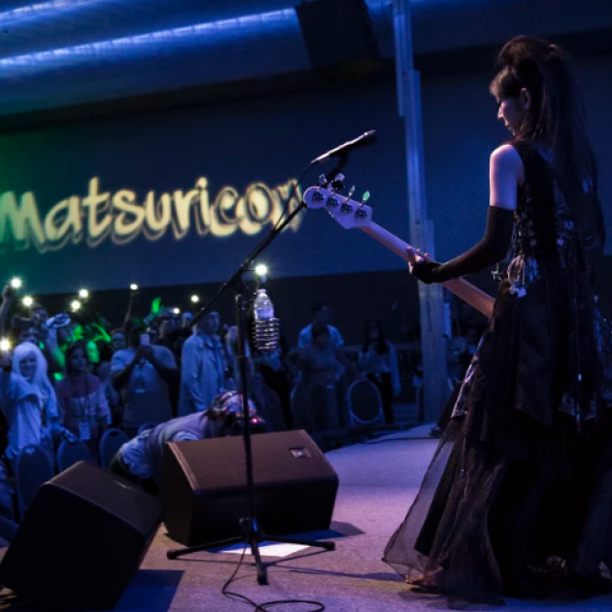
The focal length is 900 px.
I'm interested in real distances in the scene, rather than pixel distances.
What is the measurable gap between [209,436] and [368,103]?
24.0 feet

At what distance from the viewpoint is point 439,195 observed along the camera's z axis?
1073 centimetres

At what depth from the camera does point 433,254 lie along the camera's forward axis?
932 centimetres

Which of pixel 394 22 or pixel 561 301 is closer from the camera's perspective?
pixel 561 301

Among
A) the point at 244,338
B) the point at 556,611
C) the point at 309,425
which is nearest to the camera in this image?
the point at 556,611

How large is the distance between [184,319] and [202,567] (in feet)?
23.9

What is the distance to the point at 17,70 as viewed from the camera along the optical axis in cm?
1112

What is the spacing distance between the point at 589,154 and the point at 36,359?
503 centimetres

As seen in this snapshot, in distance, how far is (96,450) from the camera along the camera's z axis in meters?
7.64

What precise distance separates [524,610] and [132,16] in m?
8.37

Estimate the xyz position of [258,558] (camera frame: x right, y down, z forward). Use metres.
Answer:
(-0.17, 0.89, 3.19)

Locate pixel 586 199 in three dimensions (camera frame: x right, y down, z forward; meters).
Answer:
(0.81, -0.31, 2.61)

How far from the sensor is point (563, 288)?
2572 mm

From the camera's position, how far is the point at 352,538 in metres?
3.77

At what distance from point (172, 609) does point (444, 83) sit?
8992 mm

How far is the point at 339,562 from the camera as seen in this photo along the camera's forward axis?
333 cm

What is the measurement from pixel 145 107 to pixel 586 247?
32.0 feet

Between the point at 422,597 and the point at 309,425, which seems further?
the point at 309,425

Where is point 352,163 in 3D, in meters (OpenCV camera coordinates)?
(0.56, -1.74, 11.04)

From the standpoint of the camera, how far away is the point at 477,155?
10.6m

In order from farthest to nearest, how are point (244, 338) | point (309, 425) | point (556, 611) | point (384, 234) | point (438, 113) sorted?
point (438, 113) → point (309, 425) → point (244, 338) → point (384, 234) → point (556, 611)

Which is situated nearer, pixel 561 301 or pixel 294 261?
pixel 561 301

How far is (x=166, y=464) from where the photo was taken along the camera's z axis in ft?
12.8
